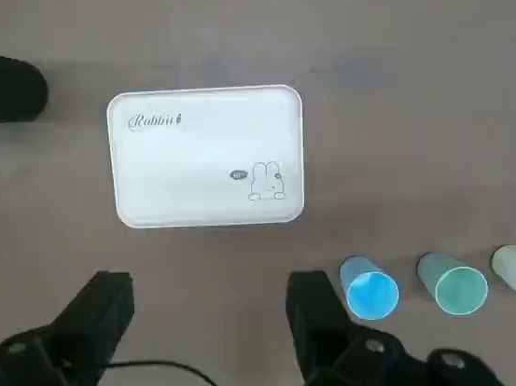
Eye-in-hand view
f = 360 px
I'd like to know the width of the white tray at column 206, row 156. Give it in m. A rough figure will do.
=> 0.31 m
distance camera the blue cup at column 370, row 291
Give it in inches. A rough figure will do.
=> 22 in
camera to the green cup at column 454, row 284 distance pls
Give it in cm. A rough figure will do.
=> 56 cm
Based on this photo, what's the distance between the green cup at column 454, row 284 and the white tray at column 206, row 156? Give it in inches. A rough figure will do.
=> 17 in
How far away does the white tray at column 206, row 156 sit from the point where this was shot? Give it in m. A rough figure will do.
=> 0.59 m
